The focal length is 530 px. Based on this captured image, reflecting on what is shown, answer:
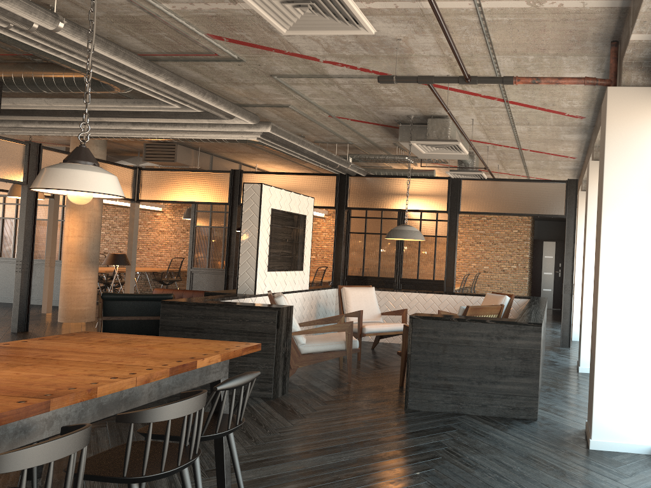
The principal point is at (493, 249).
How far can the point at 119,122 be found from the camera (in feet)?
20.4

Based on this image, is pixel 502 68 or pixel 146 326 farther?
pixel 146 326

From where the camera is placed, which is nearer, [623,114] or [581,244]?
[623,114]

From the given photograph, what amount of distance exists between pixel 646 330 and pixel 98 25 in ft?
16.3

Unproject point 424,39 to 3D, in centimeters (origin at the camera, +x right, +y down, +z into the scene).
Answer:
(-56, -170, 427)

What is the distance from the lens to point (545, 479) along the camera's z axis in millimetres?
3274

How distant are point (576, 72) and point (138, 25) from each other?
12.0 ft

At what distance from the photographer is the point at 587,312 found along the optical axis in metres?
6.64

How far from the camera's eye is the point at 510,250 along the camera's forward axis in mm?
13578

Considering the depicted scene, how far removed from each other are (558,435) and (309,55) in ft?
12.8

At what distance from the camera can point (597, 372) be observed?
12.7ft

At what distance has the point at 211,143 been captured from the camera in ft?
29.3

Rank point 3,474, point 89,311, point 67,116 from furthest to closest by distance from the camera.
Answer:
point 89,311 → point 67,116 → point 3,474

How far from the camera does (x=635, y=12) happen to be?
11.0 ft

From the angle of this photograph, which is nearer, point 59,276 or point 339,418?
point 339,418

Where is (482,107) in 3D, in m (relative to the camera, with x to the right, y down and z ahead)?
(-0.13, -1.63, 6.09)

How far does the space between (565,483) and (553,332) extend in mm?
7212

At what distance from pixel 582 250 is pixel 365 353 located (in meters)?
4.23

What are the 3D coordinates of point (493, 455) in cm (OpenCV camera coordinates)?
(1, 142, 364)

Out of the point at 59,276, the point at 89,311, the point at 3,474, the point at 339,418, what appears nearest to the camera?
the point at 3,474

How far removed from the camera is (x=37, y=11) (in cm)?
328

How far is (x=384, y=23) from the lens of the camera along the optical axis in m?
4.01

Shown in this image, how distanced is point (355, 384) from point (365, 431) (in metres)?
1.51
